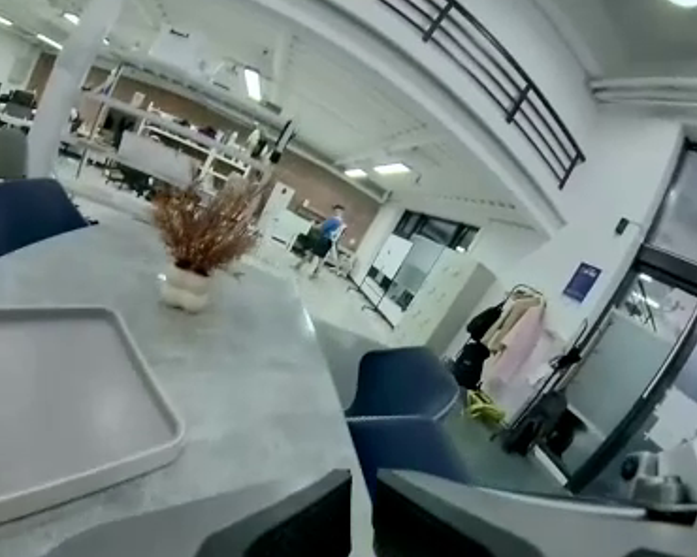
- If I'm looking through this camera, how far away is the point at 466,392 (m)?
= 3.05
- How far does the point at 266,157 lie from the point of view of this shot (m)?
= 2.45
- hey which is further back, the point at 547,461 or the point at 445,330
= point at 445,330
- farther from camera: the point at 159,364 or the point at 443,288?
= point at 443,288
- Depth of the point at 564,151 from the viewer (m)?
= 3.33
